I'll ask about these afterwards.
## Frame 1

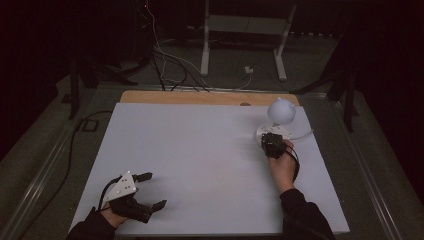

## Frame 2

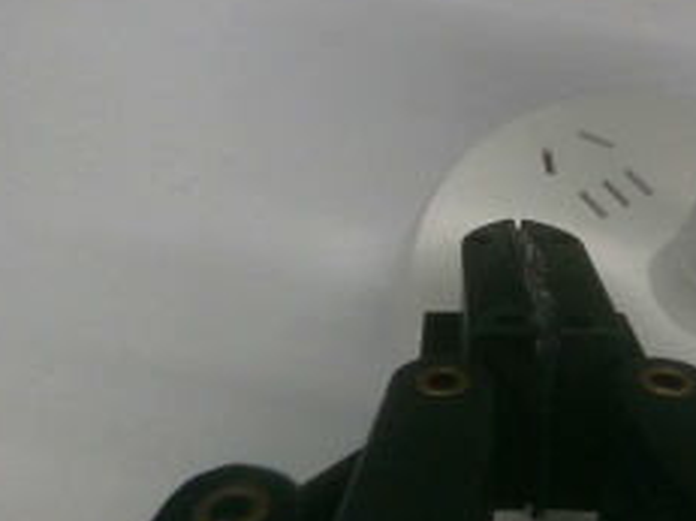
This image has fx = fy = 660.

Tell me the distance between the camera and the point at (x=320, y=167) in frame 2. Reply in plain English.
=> Approximately 17.9 cm.
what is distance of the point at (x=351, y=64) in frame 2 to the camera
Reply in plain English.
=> 20.4 cm, roughly.
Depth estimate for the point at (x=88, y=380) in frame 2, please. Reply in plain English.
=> Its depth is about 14.6 cm.
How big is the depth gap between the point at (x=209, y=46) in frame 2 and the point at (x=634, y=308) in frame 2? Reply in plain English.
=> 9.8 cm farther.
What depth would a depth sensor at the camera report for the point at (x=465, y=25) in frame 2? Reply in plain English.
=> About 21.5 cm from the camera.
